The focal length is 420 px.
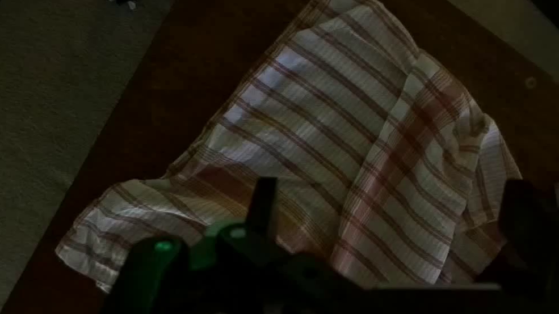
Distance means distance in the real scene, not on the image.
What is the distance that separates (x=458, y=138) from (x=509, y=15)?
3.308 ft

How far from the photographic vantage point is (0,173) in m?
1.150

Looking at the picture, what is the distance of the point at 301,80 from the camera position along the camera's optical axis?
1.554 ft

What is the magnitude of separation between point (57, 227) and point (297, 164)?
0.893ft

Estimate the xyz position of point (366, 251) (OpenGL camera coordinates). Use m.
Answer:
(0.106, -0.115, -0.501)

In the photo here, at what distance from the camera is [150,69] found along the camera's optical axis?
0.464 meters

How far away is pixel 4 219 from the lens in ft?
3.839

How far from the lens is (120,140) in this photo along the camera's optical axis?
47.2 cm

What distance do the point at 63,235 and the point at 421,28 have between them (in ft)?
1.549

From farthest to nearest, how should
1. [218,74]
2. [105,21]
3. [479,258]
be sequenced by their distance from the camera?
[105,21] > [479,258] > [218,74]

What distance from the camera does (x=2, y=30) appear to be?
1.104 meters

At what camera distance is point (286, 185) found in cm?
49.1

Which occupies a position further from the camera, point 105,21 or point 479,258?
point 105,21

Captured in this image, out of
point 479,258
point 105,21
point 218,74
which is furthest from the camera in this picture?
point 105,21

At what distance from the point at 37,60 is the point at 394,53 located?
1.013 m

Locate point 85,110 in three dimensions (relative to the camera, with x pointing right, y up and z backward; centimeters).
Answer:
(-51.7, 12.4, -115.3)

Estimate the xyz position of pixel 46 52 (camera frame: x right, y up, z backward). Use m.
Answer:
(-0.601, 0.272, -1.121)

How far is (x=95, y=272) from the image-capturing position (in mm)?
464

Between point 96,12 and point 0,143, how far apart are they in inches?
16.59

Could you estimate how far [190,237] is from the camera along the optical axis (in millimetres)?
478

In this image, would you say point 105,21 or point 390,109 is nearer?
point 390,109

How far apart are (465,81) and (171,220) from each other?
38.8 cm

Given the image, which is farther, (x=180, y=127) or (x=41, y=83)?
(x=41, y=83)
